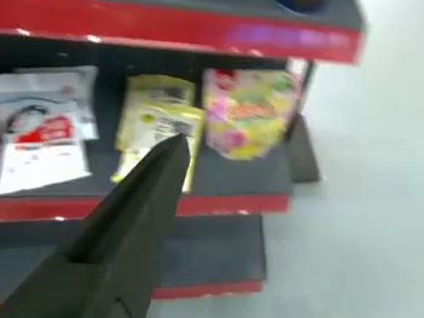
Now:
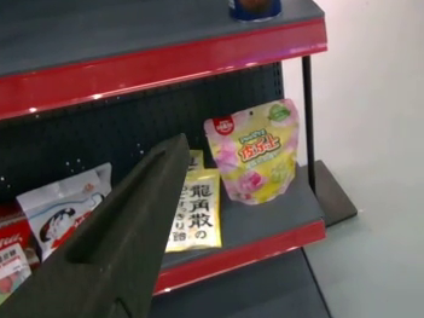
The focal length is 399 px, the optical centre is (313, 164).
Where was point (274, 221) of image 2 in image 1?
[244, 182]
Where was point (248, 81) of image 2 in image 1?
hidden
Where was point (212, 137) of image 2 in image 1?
[210, 86]
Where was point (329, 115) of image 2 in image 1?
[325, 72]
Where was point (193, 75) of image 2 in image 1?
[217, 49]
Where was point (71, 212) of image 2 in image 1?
[44, 110]
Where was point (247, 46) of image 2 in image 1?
[280, 36]
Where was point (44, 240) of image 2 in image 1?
[8, 131]
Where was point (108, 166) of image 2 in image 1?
[93, 68]
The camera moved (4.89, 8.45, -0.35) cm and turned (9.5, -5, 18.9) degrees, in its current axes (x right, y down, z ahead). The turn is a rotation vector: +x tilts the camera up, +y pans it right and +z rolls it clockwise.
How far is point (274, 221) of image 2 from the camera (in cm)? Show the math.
Same point in image 1: (244, 182)
Lens distortion: small
Without the rotation = (244, 182) rotated by (-9.5, 5, -18.9) degrees = (298, 264)
Parallax in y = 264 - 221 = 43 px
Pixels from centre = 264 - 164 = 100 px
Depth = (focal length * move down - pixels from centre * move ahead) / parallax = (399 * 8.45 - 100 * (-0.35)) / 43 = (3371.55 - (-35)) / 43 = 3406.55 / 43 = 79.2 cm
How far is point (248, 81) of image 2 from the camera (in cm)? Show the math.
Same point in image 1: hidden, so can't triangulate
Depth: about 88.1 cm
